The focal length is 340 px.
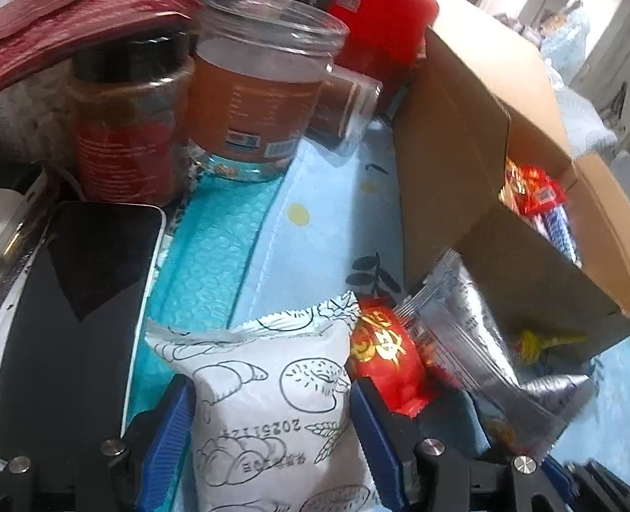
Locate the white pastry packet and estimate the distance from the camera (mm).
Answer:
(276,432), 93 mm

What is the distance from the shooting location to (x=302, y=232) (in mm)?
195

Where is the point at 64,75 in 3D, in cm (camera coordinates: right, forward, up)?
(-10.9, 10.5, 8.9)

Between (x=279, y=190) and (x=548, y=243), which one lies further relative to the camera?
(x=279, y=190)

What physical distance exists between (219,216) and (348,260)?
8.0 centimetres

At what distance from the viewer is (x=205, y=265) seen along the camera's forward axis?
165 mm

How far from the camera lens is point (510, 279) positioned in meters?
0.166

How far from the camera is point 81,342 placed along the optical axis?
0.114 metres

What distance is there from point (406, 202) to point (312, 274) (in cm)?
10.4

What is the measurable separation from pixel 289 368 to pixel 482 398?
3.60 inches

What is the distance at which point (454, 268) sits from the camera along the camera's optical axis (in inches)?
6.17

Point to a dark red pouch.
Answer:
(54,36)

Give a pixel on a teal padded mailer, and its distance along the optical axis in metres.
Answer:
(211,264), 0.167 metres

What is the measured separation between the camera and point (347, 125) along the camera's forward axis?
249 millimetres

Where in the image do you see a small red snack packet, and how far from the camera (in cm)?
(385, 356), 13.5 cm

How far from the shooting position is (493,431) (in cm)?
13.0

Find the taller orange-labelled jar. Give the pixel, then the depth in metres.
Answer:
[265,95], 0.163 metres

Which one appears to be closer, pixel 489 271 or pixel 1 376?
pixel 1 376

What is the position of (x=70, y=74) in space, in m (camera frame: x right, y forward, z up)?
(-0.105, 0.104, 0.088)

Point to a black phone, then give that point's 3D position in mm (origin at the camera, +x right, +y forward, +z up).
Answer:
(75,318), at (-106, 119, -26)

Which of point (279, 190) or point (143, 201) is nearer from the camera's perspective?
point (143, 201)

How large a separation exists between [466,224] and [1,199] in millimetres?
241

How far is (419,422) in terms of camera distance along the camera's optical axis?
0.500ft
